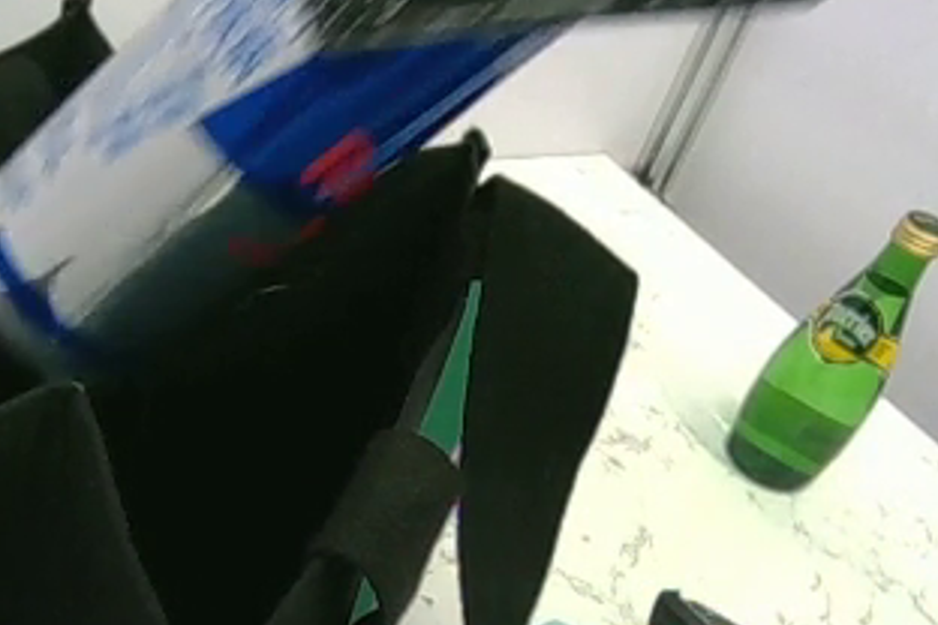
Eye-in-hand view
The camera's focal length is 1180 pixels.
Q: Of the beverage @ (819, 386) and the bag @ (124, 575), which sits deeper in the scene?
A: I'd go with the beverage.
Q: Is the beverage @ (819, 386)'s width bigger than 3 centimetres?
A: yes
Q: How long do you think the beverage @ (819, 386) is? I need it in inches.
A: Probably 7.4 inches.
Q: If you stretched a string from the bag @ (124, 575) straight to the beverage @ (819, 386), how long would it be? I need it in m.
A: It comes to 0.600 metres.
